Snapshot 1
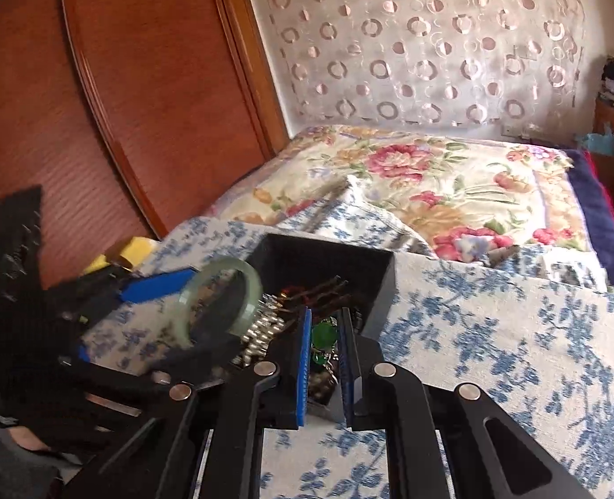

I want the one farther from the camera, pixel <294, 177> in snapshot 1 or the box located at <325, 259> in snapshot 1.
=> pixel <294, 177> in snapshot 1
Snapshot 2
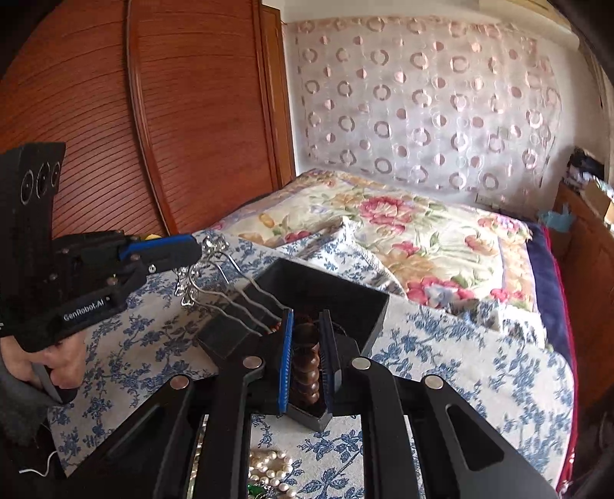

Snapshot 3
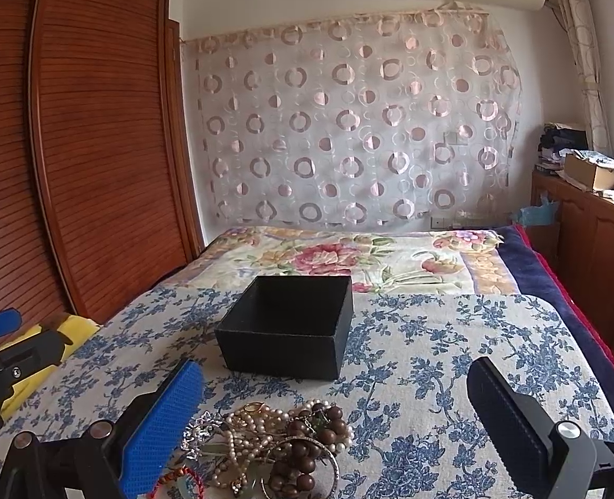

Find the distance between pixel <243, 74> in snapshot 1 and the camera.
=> 107cm
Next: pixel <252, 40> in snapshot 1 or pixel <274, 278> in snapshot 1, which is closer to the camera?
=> pixel <274, 278> in snapshot 1
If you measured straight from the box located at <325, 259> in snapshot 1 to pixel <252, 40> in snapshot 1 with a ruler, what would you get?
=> 220cm
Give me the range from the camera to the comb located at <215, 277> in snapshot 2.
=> 33cm
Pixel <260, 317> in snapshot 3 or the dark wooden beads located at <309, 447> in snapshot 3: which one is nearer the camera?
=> the dark wooden beads located at <309, 447> in snapshot 3
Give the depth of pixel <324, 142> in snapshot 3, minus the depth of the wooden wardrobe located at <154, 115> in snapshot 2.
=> 149cm
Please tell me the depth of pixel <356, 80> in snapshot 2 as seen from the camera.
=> 149cm
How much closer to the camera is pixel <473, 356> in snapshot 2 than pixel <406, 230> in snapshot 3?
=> 200cm
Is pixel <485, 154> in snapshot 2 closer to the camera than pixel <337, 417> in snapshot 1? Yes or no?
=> no
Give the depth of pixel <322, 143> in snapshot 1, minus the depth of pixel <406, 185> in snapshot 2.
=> -60cm
